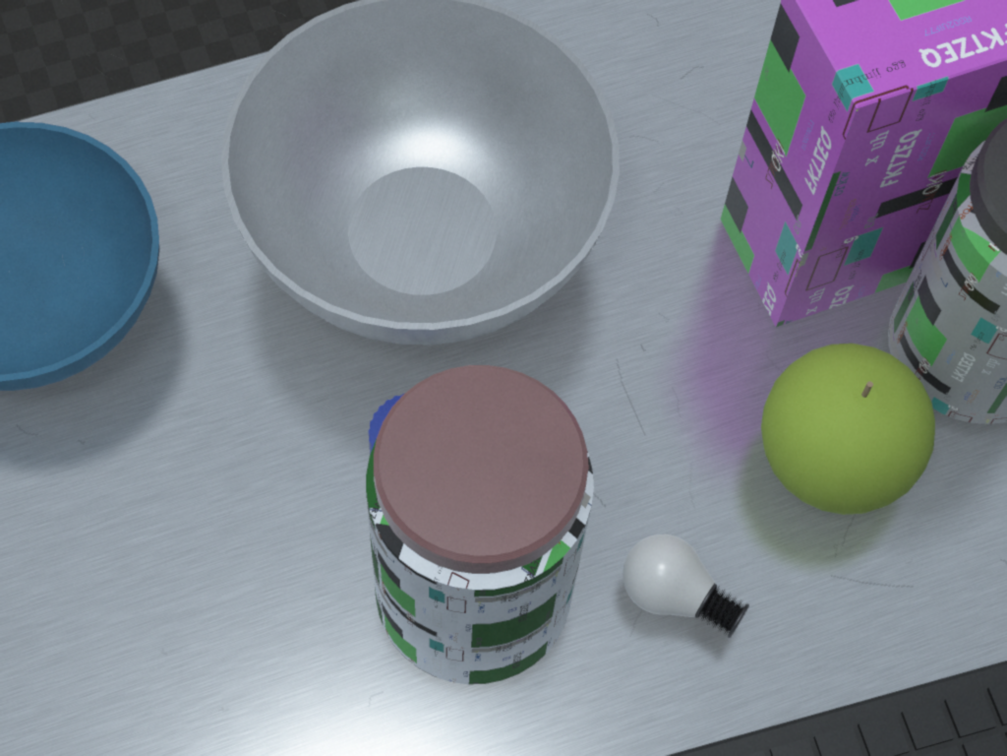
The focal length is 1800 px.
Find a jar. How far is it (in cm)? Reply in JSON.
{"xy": [477, 522], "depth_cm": 62.2}
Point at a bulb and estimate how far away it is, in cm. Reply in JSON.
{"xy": [678, 583], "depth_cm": 73.5}
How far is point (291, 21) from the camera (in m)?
1.933
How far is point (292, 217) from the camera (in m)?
0.819
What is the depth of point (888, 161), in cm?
71.4
